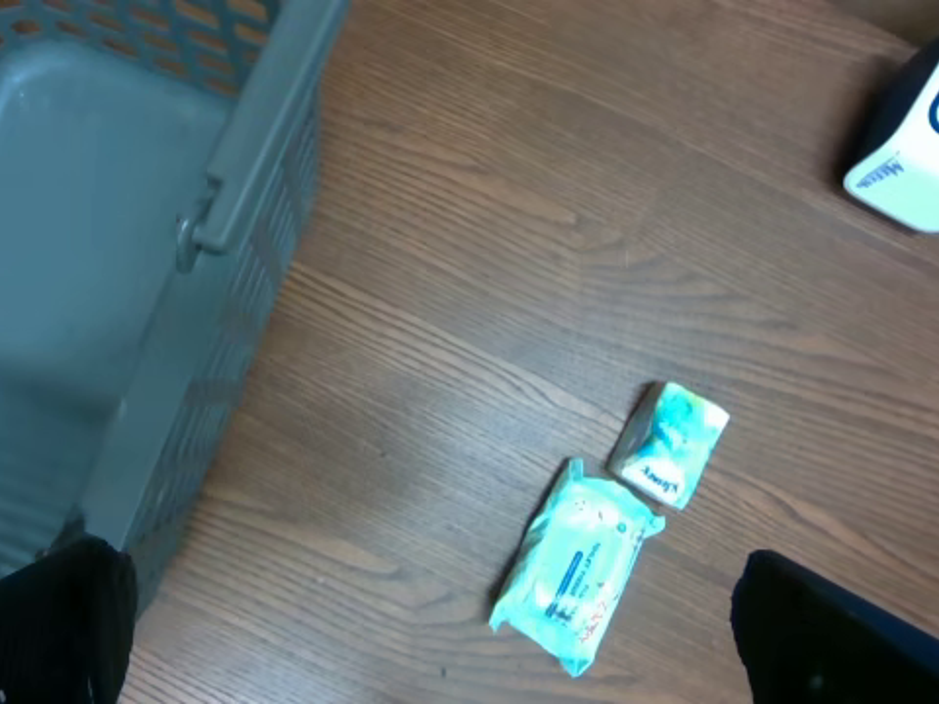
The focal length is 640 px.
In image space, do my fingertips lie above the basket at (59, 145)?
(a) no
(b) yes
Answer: a
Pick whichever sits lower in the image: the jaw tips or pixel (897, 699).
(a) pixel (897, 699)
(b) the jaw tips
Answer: a
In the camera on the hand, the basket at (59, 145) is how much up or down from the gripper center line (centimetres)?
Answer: Up: 1.2 centimetres
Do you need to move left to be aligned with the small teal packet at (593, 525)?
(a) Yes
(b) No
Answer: b
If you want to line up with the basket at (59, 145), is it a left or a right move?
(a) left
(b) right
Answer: a
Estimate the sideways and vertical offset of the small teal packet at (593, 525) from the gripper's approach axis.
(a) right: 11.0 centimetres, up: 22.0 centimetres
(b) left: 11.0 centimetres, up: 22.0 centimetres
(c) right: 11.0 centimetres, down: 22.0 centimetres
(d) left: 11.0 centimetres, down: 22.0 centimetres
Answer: c
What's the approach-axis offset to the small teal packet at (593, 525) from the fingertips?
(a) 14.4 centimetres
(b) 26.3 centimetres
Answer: b
